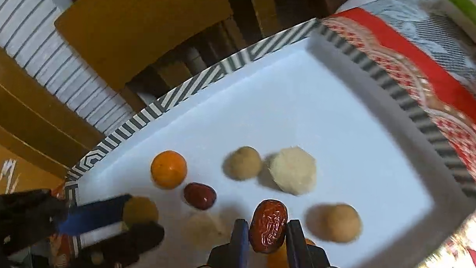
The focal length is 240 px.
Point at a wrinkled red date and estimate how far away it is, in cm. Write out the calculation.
Pixel: (268, 226)
Edges: (263, 253), (273, 199)
Size in the image = sqrt((273 - 263)**2 + (253 - 199)**2) = 55 px
Actual size ~ 2.8 cm
Depth = focal length * actual size / size in the image = 240 * 2.8 / 55 = 12.2 cm
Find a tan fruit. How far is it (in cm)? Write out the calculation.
Pixel: (241, 163)
Edges: (234, 151), (251, 178)
Size in the image = sqrt((251 - 234)**2 + (178 - 151)**2) = 32 px
Actual size ~ 2.4 cm
Depth = focal length * actual size / size in the image = 240 * 2.4 / 32 = 18.0 cm
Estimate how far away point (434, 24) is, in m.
0.23
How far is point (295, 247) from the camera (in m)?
0.10
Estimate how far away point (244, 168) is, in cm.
17.6
